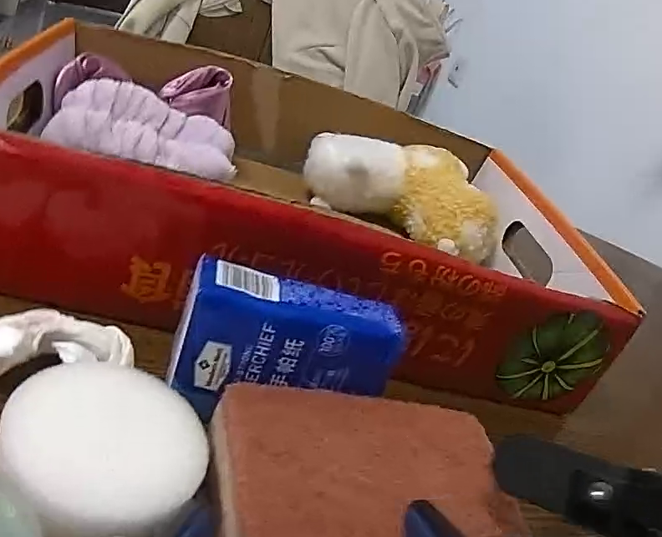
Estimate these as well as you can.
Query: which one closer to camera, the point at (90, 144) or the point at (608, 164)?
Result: the point at (90, 144)
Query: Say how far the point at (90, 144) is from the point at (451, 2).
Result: about 76.7 in
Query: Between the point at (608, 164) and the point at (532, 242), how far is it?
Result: about 31.2 in
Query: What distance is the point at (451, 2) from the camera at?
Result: about 77.4 in
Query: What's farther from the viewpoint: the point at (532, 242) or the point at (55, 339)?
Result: the point at (532, 242)
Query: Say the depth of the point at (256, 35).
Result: about 39.2 in
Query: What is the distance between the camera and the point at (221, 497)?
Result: about 6.4 in
